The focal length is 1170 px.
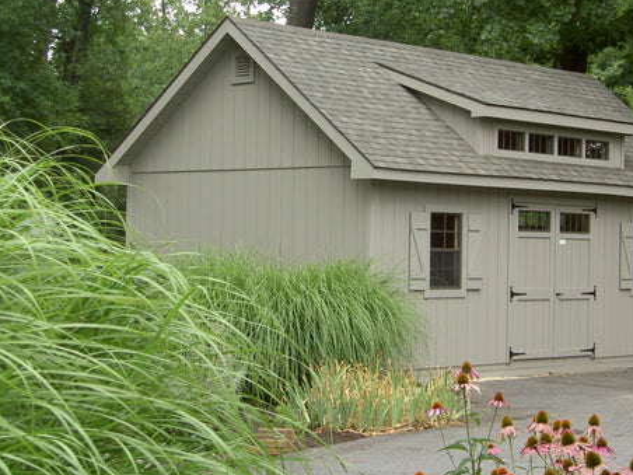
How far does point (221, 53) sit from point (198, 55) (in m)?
0.32

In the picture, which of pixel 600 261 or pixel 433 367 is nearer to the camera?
pixel 433 367

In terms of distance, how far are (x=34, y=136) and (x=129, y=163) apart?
492 inches

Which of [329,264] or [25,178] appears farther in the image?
[329,264]

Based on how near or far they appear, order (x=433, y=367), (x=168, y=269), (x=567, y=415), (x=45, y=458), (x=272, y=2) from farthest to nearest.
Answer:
(x=272, y=2) → (x=433, y=367) → (x=567, y=415) → (x=168, y=269) → (x=45, y=458)

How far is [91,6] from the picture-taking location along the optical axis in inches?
1304

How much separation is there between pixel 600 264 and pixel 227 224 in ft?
17.4

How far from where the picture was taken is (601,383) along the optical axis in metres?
14.4

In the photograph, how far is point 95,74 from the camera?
31.8 metres

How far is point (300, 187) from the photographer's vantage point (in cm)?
1445

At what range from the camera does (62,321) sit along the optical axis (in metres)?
3.61

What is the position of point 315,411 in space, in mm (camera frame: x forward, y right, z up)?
(10294, -5, -1517)

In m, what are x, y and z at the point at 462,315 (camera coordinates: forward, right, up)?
(14.51, 1.81, -0.97)

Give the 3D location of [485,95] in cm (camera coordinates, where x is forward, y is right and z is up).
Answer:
(1538, 223, 187)

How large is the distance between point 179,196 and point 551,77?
21.2ft

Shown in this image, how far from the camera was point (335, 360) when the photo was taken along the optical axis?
35.9 feet

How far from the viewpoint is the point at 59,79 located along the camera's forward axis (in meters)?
31.5

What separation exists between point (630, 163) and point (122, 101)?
18.1 meters

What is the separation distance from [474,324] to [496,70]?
4.82m

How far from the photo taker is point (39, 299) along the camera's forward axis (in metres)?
3.63

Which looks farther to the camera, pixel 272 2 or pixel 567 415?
pixel 272 2

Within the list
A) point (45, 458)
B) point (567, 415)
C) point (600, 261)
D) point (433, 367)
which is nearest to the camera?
point (45, 458)

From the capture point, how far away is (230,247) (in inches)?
602
